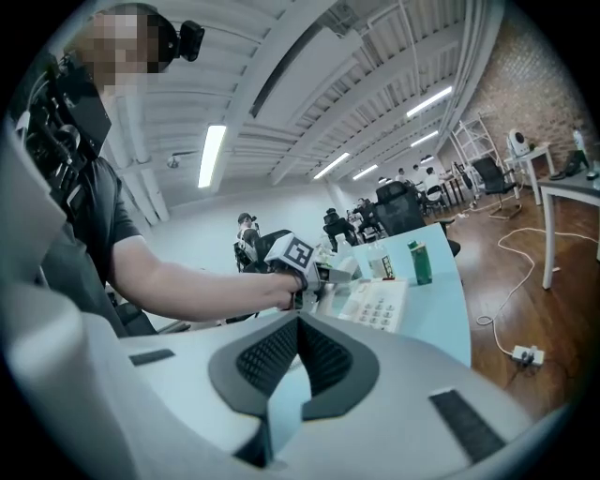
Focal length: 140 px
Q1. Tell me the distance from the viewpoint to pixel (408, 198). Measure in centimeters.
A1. 116.9 centimeters.

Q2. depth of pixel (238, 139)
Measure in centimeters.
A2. 205.5 centimeters.

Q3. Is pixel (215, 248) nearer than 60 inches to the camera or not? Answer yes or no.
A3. No.

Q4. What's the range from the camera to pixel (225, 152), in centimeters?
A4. 182.6 centimeters.

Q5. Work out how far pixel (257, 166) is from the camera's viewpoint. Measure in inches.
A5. 123.2 inches.

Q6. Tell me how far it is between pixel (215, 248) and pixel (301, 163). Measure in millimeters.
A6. 3098 millimeters.

